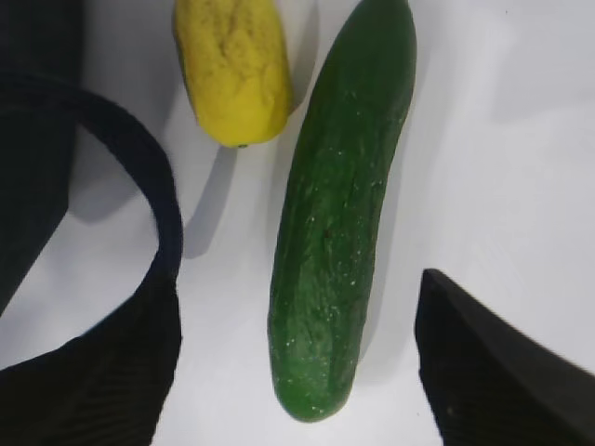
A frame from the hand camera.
Once the picture is rotated 180 degrees, which would have the larger top-origin y pixel value, the cucumber or the lemon?
The lemon.
From the camera's view, which way should the cucumber be slid if it is meant to get closer to the lemon sideways: right or left?
Left.
Does a tool sliding straight from the lemon to the cucumber move toward the image's right edge?
Yes.
